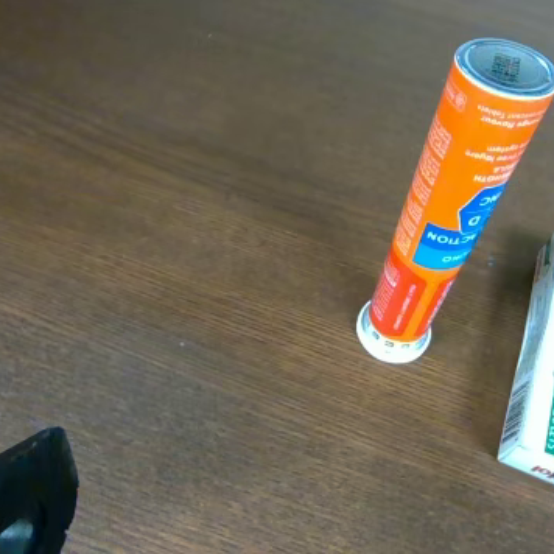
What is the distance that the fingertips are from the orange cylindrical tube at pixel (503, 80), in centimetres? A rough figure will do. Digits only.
10

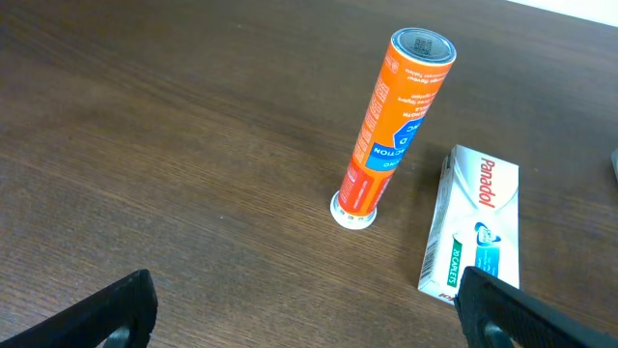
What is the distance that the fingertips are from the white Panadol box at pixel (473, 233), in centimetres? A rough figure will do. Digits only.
16

